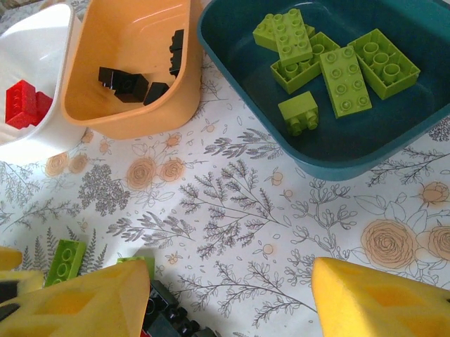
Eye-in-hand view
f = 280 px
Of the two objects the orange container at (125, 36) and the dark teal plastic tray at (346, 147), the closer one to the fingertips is the dark teal plastic tray.
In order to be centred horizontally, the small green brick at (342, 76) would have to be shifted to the left.
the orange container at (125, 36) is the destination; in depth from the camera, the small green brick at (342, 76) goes farther
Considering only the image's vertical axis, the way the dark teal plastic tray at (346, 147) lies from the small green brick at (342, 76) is down.
